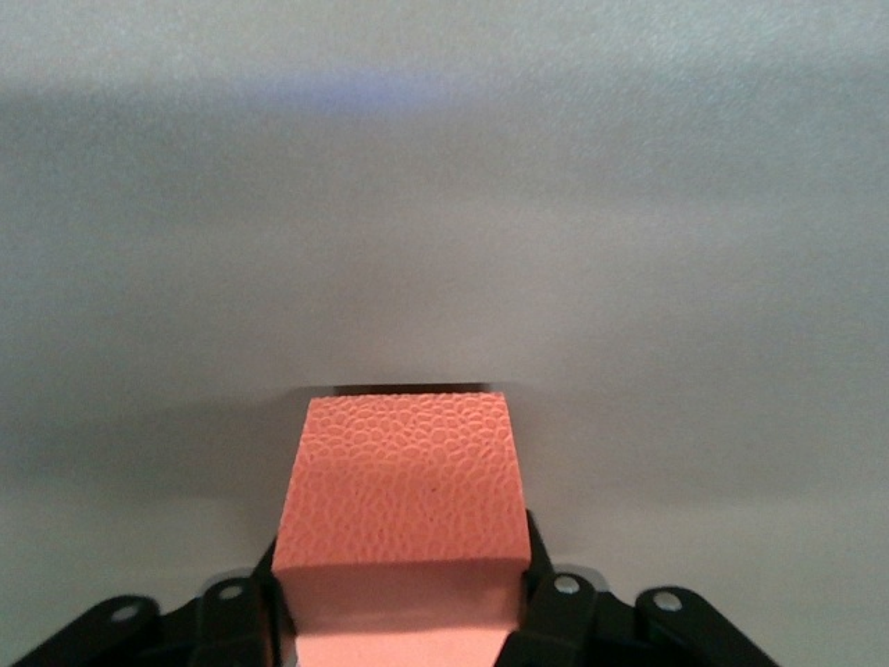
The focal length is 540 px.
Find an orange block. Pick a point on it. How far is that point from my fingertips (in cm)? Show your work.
Where the fingertips would meet: pixel (412, 531), depth ≈ 16.4 cm
Orange block: pixel (403, 552), depth ≈ 11.6 cm
Forward = object depth - fingertip depth = 11.6 - 16.4 = -4.8 cm
Right of the fingertips ≈ 0.1 cm
Down from the fingertips ≈ -1.3 cm
Distance = sqrt(forward^2 + right^2 + down^2) = sqrt((-4.8)^2 + 0.1^2 + (-1.3)^2) = 5.0 cm
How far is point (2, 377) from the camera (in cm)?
17.3
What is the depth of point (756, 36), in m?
0.133
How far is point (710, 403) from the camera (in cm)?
17.8
